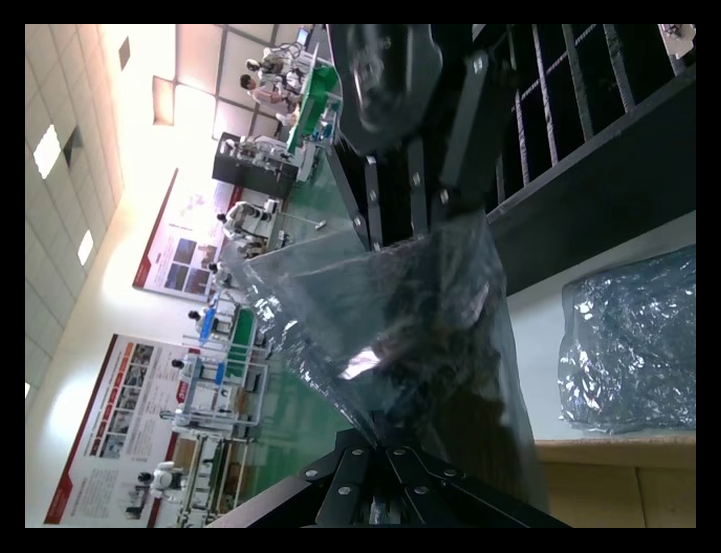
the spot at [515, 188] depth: 49 cm
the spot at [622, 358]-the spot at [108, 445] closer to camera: the spot at [622, 358]
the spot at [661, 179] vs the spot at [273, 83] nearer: the spot at [661, 179]
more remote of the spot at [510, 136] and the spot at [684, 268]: the spot at [510, 136]
